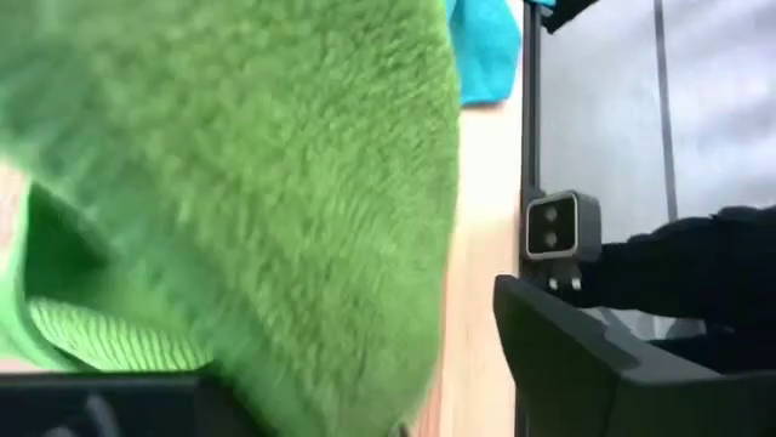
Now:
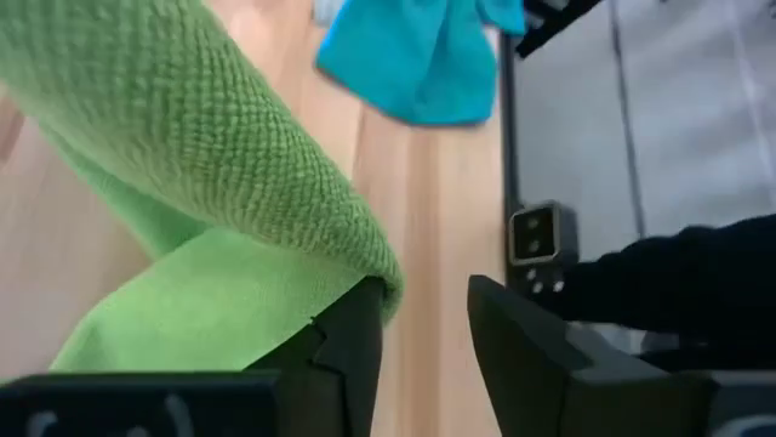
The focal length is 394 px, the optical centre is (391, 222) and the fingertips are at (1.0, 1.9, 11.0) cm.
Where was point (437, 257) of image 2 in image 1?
[450, 251]
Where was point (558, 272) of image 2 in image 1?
[575, 268]
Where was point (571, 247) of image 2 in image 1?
[592, 238]
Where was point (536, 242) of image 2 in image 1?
[554, 235]
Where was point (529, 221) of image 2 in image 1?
[547, 212]
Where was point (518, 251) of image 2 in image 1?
[534, 245]
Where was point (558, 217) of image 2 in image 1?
[578, 209]
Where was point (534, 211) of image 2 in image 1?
[553, 202]
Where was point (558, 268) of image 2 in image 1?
[575, 264]
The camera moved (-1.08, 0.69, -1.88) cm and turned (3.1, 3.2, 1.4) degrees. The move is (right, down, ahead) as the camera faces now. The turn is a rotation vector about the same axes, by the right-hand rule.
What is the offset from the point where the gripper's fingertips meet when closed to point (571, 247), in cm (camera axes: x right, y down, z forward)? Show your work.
Match in image 1: (592, 238)
Lens distortion: small
Without the rotation = (592, 238) rotated by (-3.1, -3.2, -1.4) degrees = (566, 254)
Disparity in y = 254 − 247 = 7 px, too small to triangulate
Depth by eye ≈ 28.8 cm
Right of the camera = (x − centre x) × depth ÷ focal length = (571 − 391) × 28.8 ÷ 394 = 13.2 cm
Down from the camera = (y − centre y) × depth ÷ focal length = (247 − 222) × 28.8 ÷ 394 = 1.8 cm
Offset = (right, down, depth) − fingertips = (13.2, 1.8, 28.8) − (1.0, 1.9, 11.0) = (12.2, -0.1, 17.8) cm
Between the fingers? no
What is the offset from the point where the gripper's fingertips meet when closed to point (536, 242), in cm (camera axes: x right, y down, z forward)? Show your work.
Match in image 1: (554, 235)
Lens distortion: small, but there's too little parallax to triangulate reliably
Depth by eye ≈ 30.0 cm
Right of the camera = (x − centre x) × depth ÷ focal length = (536 − 391) × 30.0 ÷ 394 = 11.0 cm
Down from the camera = (y − centre y) × depth ÷ focal length = (242 − 222) × 30.0 ÷ 394 = 1.5 cm
Offset = (right, down, depth) − fingertips = (11.0, 1.5, 30.0) − (1.0, 1.9, 11.0) = (10.0, -0.4, 19.0) cm
Between the fingers? no
